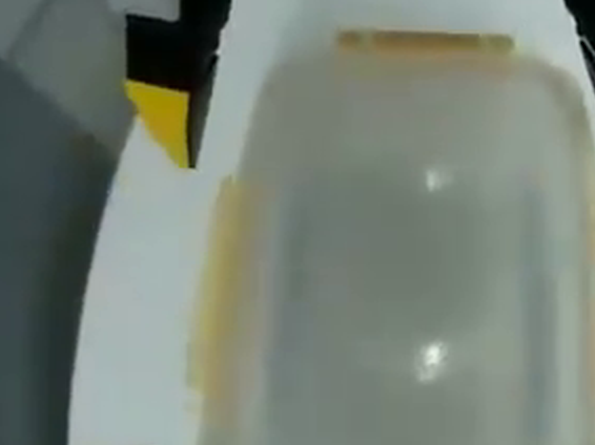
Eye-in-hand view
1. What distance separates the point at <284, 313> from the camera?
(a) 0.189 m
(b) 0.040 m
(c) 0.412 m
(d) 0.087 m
a
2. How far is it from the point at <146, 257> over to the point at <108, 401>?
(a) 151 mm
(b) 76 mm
b
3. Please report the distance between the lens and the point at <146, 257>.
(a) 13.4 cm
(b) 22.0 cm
b
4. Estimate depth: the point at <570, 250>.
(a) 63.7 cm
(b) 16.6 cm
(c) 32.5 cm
b
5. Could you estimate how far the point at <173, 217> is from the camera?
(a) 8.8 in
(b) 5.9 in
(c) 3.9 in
a
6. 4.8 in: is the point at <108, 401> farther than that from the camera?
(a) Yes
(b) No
a
